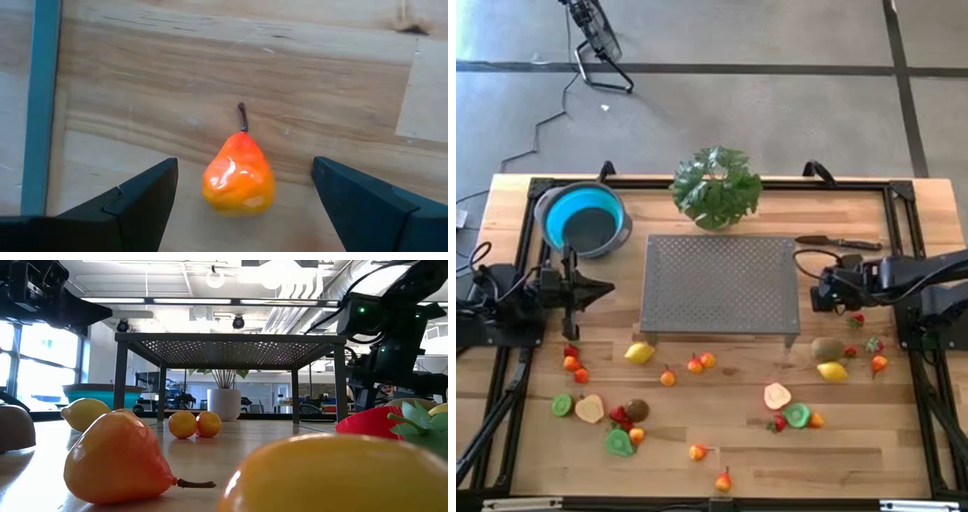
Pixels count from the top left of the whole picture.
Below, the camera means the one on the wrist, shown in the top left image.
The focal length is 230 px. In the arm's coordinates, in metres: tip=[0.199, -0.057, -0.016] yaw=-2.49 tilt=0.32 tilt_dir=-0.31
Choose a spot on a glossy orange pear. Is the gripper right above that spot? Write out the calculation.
Glossy orange pear: at (238, 174)
Going straight down, the gripper lands at: (251, 164)
Error right in the picture ≈ -0.004 m
Error up in the picture ≈ -0.001 m
Picture right, in the arm's axes = (cos(yaw), sin(yaw)) = (cos(-2.49), sin(-2.49)) = (-0.795, -0.606)
Picture up, in the arm's axes = (-sin(yaw), cos(yaw)) = (0.606, -0.795)
Move = error right × picture right + error up × picture up = -0.004 × (-0.795, -0.606) + (-0.001) × (0.606, -0.795) = (0.003, 0.003) m
Goal = tip + move = (0.199, -0.057) + (0.003, 0.003) = (0.202, -0.054) m
Distance to move = √(0.003² + 0.003²) = 0.004 m
Lined up (within 0.02 m)? 0.004 < 0.02, so yes
